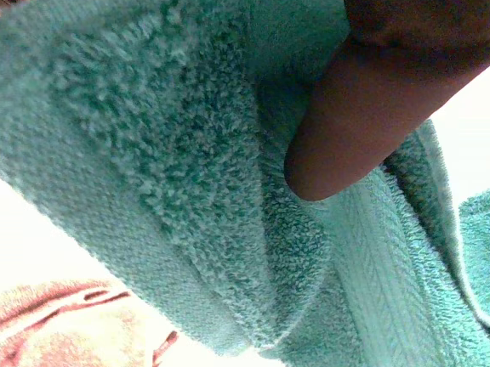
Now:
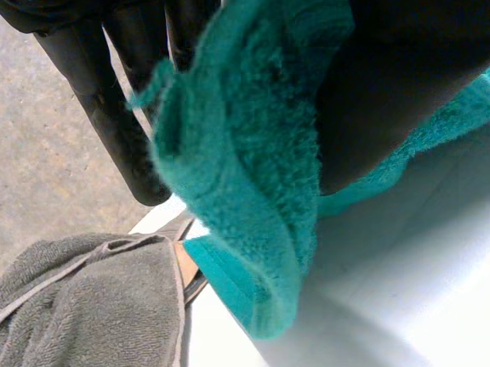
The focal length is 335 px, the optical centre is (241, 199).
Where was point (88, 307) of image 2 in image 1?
[52, 364]
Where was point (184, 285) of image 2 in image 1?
[154, 348]
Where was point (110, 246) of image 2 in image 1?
[86, 297]
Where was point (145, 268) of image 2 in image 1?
[117, 325]
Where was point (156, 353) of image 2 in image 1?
out of view
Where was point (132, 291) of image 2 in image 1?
[100, 351]
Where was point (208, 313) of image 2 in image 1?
out of view
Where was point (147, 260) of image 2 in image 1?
[121, 315]
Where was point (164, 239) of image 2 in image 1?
hidden
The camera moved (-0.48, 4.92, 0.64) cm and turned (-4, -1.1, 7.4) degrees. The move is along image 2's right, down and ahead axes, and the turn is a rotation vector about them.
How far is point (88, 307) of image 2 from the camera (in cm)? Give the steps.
In image 1: (52, 364)
Lens distortion: small
Corrected for the turn = (52, 364) rotated by (4, 1.1, -7.4) degrees = (87, 356)
Parallax in y = 356 - 307 = 49 px
Pixels from centre = 356 - 199 = 157 px
Depth = (focal length * move down - pixels from centre * move ahead) / parallax = (335 * 4.92 - 157 * 0.64) / 49 = (1648.2 - 100.48) / 49 = 1547.72 / 49 = 31.6 cm
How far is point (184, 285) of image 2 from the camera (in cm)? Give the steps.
In image 1: (154, 348)
Lens distortion: small
Corrected for the turn = (154, 348) rotated by (4, 1.1, -7.4) degrees = (181, 329)
Parallax in y = 329 - 285 = 44 px
Pixels from centre = 329 - 199 = 130 px
Depth = (focal length * move down - pixels from centre * move ahead) / parallax = (335 * 4.92 - 130 * 0.64) / 44 = (1648.2 - 83.2) / 44 = 1565 / 44 = 35.6 cm
